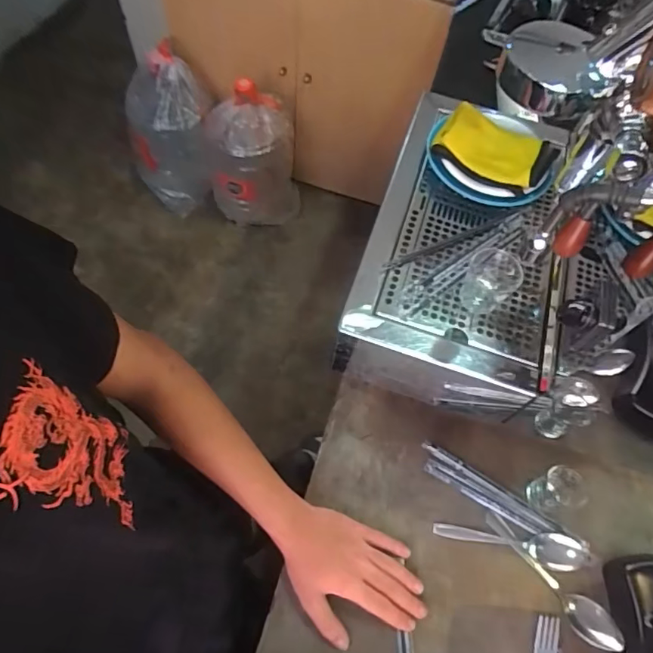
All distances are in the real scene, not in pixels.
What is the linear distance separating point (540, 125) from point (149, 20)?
4.424 feet

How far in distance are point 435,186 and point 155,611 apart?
1.709ft

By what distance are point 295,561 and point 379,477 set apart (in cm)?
13.9

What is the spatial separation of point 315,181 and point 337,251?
33.7 cm

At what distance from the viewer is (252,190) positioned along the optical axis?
65.66 inches

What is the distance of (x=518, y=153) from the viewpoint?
1.886ft

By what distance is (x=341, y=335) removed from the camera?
1.669 feet

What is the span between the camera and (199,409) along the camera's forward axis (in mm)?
469

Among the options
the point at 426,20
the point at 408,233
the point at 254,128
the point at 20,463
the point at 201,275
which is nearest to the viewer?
the point at 20,463

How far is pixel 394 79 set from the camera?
4.681 feet

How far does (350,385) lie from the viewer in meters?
0.642

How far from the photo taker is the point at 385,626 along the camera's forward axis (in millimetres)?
510

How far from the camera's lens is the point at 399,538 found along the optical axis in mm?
556

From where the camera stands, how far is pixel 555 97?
403 mm

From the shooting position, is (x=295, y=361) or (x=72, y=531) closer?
(x=72, y=531)

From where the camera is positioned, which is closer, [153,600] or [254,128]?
[153,600]

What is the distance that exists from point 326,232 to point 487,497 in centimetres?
137.0

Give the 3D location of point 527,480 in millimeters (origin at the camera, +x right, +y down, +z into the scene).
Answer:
(242, 185, 587)

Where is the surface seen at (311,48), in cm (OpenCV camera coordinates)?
(-4.4, -83.3, 146.3)

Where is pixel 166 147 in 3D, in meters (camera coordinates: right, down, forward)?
(-0.535, -0.598, 1.631)

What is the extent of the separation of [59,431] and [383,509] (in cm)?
40.1

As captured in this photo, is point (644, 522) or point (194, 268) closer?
point (644, 522)

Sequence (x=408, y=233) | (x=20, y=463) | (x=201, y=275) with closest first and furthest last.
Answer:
(x=20, y=463), (x=408, y=233), (x=201, y=275)
